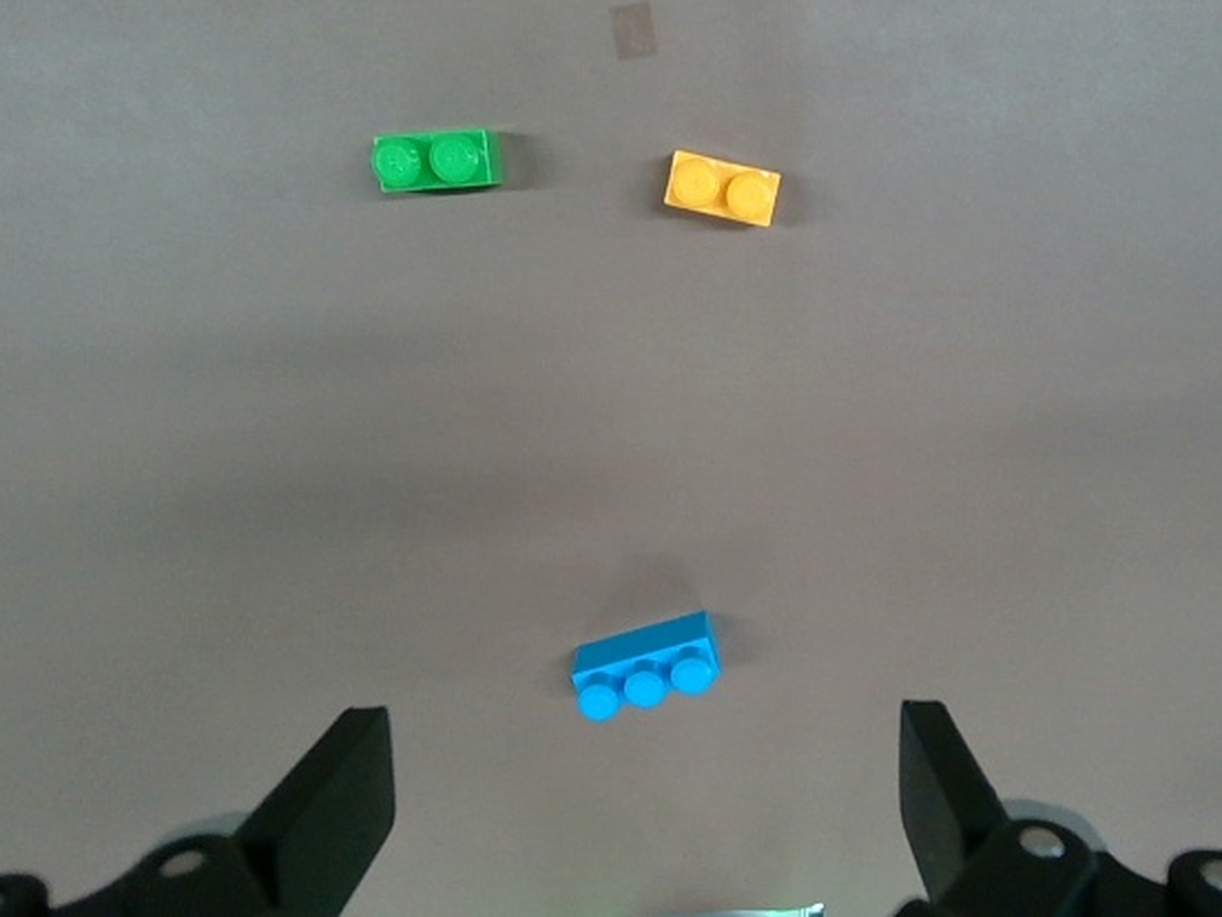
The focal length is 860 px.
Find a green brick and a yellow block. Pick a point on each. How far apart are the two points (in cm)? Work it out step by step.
Green brick: at (428, 158), depth ≈ 47.4 cm
Yellow block: at (713, 187), depth ≈ 48.6 cm
Gap across the image ≈ 15.9 cm
Depth gap = 48.6 − 47.4 = 1.2 cm
Distance = √(gap across the image² + depth gap²) = √(15.9² + 1.2²) = 15.9 cm
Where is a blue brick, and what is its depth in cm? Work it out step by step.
Location: (636, 667)
Edge pixels: (576, 687), (717, 648)
Size in pixels = √((717 − 576)² + (687 − 648)²) = 146 px
True size ≈ 9.7 cm
Depth = focal length × true size / size in pixels = 860 × 9.7 / 146 = 57.1 cm
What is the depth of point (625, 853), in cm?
64.4
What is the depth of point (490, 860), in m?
0.641
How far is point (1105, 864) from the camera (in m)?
0.102
